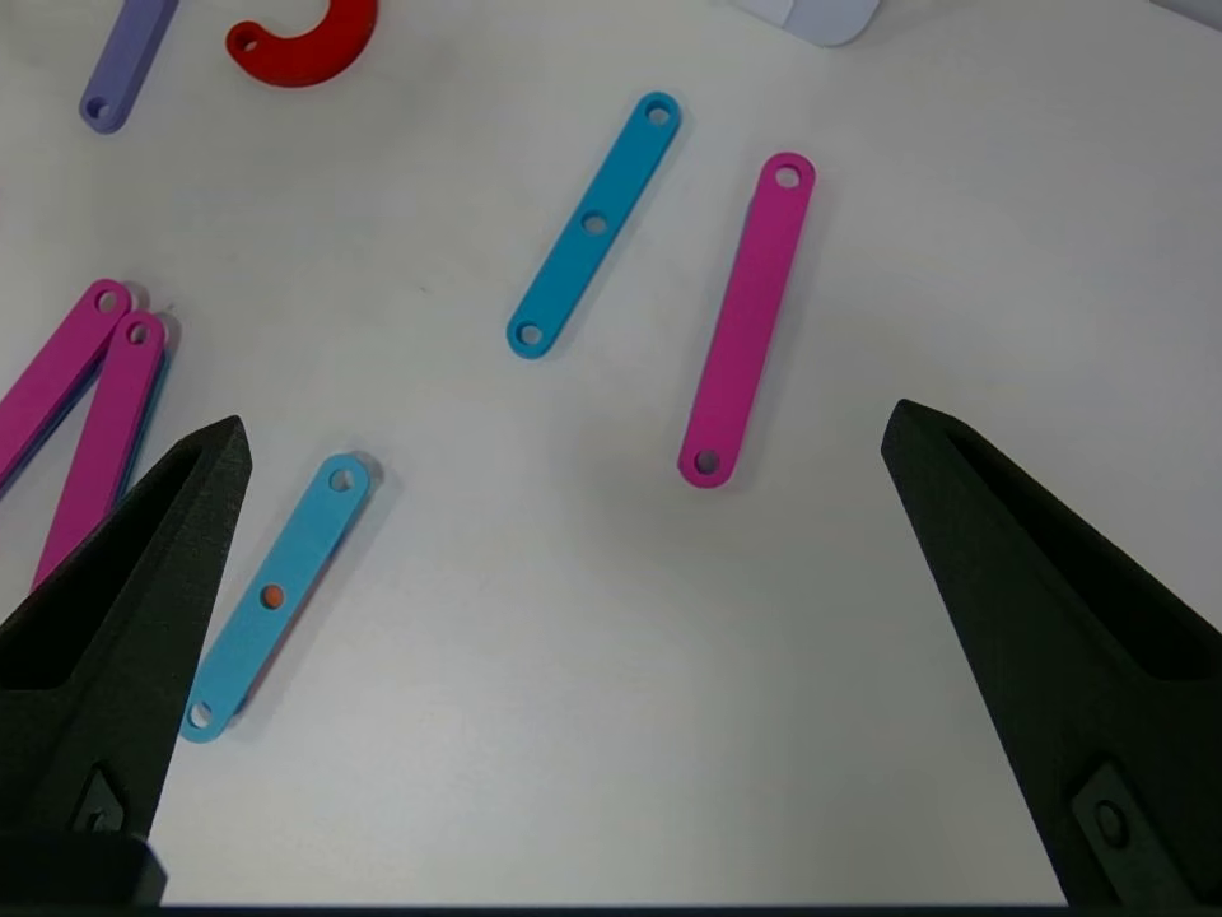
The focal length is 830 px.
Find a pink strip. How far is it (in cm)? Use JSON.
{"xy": [749, 313], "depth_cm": 30.7}
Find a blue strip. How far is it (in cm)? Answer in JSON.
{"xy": [563, 282], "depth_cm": 32.0}
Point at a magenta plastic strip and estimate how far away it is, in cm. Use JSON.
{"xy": [42, 392], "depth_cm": 33.0}
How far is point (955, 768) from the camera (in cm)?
28.8
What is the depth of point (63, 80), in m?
0.362
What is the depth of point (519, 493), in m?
0.317
